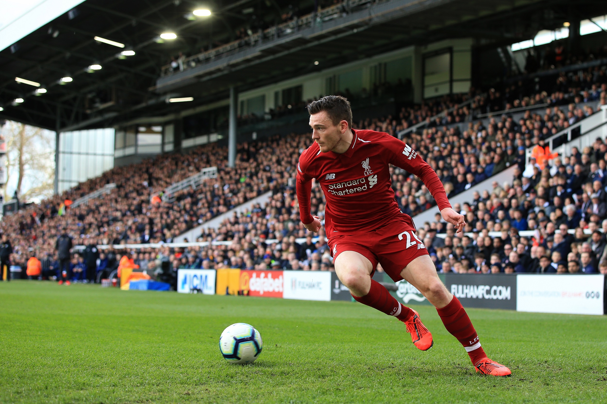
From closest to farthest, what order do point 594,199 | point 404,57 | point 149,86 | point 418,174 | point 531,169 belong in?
point 418,174 < point 594,199 < point 531,169 < point 404,57 < point 149,86

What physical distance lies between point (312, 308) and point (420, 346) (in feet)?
27.5

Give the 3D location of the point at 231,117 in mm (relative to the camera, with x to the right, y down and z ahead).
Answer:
(-4115, -4865, 33875)

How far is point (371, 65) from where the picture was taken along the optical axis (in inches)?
1228

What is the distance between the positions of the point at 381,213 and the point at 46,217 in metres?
44.2

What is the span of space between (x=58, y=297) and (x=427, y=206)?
10706mm

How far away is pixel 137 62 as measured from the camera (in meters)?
39.2

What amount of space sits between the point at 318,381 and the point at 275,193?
2174cm

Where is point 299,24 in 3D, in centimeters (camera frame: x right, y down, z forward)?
(-20, -782, 2612)

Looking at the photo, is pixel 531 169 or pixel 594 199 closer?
pixel 594 199

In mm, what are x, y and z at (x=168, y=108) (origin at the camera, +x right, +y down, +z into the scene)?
(-10206, -7083, 44844)

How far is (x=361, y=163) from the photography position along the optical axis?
514 cm

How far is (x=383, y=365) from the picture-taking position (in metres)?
5.17

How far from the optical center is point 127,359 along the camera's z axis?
207 inches

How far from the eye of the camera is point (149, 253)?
2644 centimetres

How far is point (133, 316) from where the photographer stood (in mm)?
10164

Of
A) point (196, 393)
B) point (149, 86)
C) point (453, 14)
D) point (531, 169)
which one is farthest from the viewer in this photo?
point (149, 86)

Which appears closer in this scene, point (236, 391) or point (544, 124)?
point (236, 391)

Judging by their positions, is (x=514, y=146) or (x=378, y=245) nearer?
(x=378, y=245)

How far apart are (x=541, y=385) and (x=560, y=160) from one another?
12.7 meters

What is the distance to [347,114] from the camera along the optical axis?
16.7 feet

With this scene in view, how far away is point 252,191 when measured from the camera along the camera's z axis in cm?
2822

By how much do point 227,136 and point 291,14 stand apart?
1240cm
